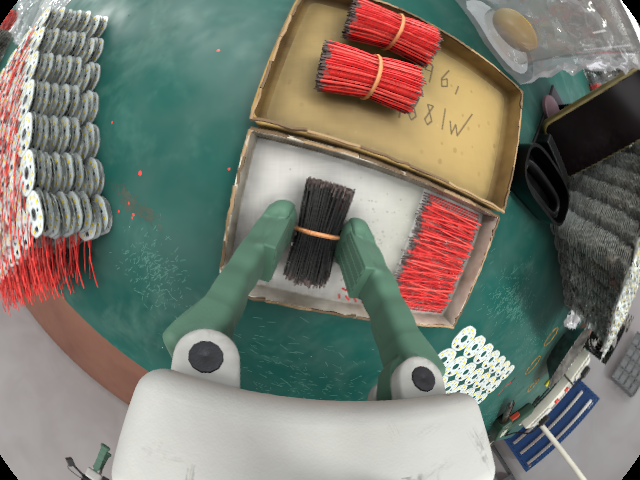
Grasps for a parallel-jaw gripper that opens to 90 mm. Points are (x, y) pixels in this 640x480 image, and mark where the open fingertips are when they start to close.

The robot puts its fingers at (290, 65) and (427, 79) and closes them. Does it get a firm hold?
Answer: Yes

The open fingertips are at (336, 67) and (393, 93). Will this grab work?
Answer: No

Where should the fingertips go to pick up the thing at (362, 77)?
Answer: [[330, 37], [398, 139]]

